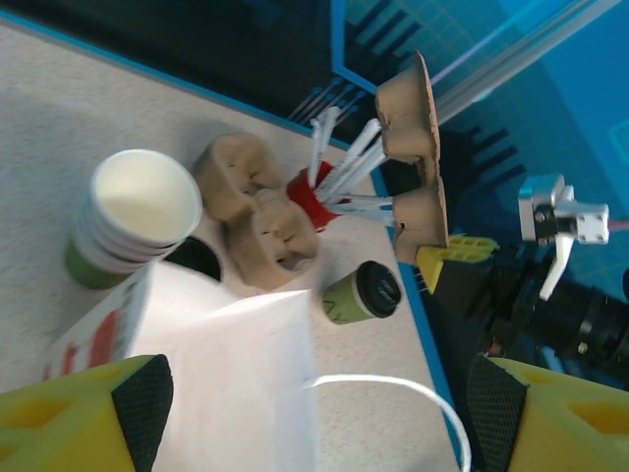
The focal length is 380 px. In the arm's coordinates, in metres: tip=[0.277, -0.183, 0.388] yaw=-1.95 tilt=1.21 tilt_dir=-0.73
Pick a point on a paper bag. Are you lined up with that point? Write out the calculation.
Paper bag: at (239, 354)
Where the gripper would land if lowered straight down: (22, 458)
Offset right in the picture ≈ 0.078 m
Offset up in the picture ≈ 0.059 m
Picture right, in the arm's axes = (cos(yaw), sin(yaw)) = (cos(-1.95), sin(-1.95)) = (-0.370, -0.929)
Picture up, in the arm's axes = (-sin(yaw), cos(yaw)) = (0.929, -0.370)
Move = offset right · picture right + offset up · picture up = 0.078 · (-0.370, -0.929) + 0.059 · (0.929, -0.370) = (0.026, -0.094) m
New position = tip + move = (0.277, -0.183) + (0.026, -0.094) = (0.303, -0.277) m
Length of the move = √(0.026² + (-0.094)²) = 0.098 m
Lined up (within 0.02 m)? 0.098 ≥ 0.02, so no
